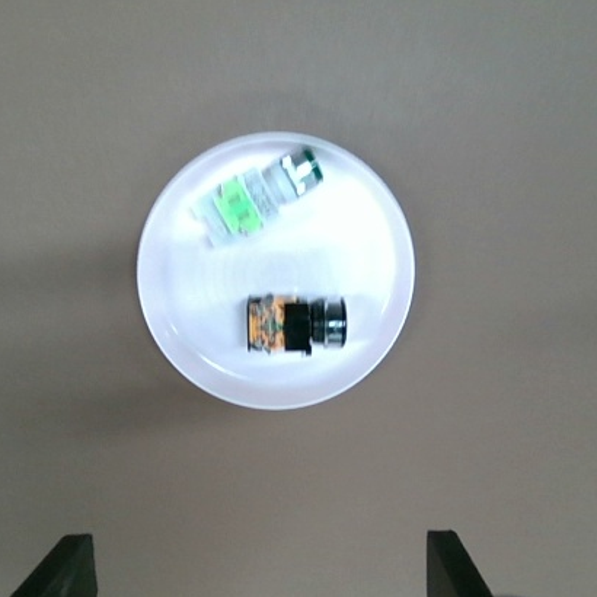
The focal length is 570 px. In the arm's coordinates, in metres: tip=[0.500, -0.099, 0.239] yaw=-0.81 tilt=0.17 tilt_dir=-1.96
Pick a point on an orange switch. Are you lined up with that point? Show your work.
Orange switch: pixel (294, 325)
Spot straight below the gripper: (253, 339)
Gap right in the picture: about 0.027 m
Gap up in the picture: about 0.008 m
Picture right, in the arm's axes = (cos(yaw), sin(yaw)) = (cos(-0.81), sin(-0.81)) = (0.689, -0.724)
Picture up, in the arm's axes = (-sin(yaw), cos(yaw)) = (0.724, 0.689)
Move = gap right * picture right + gap up * picture up = 0.027 * (0.689, -0.724) + 0.008 * (0.724, 0.689) = (0.024, -0.014) m
New position = tip + move = (0.500, -0.099) + (0.024, -0.014) = (0.524, -0.113) m
Distance to move = sqrt(0.024^2 + (-0.014)^2) = 0.028 m
Lined up (within 0.02 m)? 0.028 >= 0.02, so no
